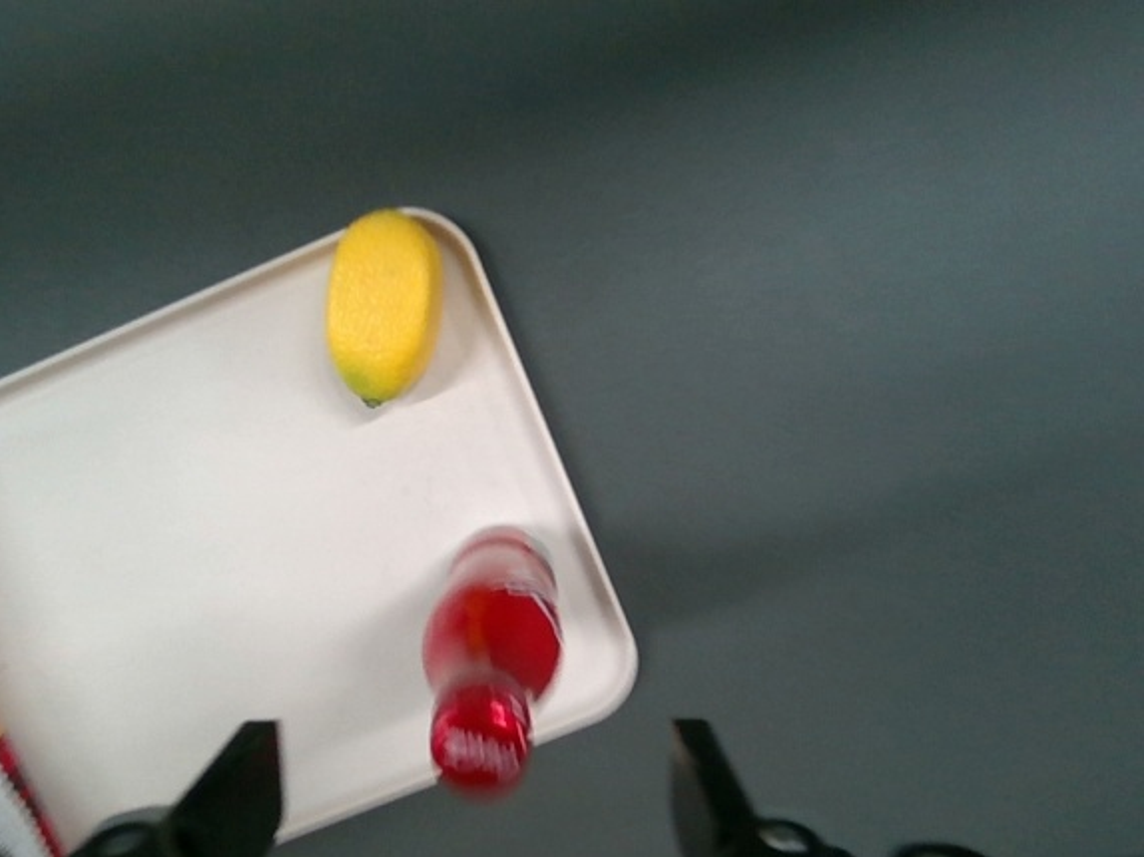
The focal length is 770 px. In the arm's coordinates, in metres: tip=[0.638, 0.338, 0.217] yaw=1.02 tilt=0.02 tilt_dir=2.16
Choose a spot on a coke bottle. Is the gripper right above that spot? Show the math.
Coke bottle: at (493, 668)
Where the gripper would land: (486, 595)
Gap right in the image ≈ 0.003 m
Gap up in the image ≈ -0.014 m
Image right, in the arm's axes = (cos(yaw), sin(yaw)) = (cos(1.02), sin(1.02)) = (0.523, 0.852)
Image up, in the arm's axes = (-sin(yaw), cos(yaw)) = (-0.852, 0.523)
Move = gap right · image right + gap up · image up = 0.003 · (0.523, 0.852) + (-0.014) · (-0.852, 0.523) = (0.013, -0.005) m
New position = tip + move = (0.638, 0.338) + (0.013, -0.005) = (0.651, 0.333) m
Distance to move = √(0.013² + (-0.005)²) = 0.014 m
Lined up (within 0.02 m)? 0.014 < 0.02, so yes
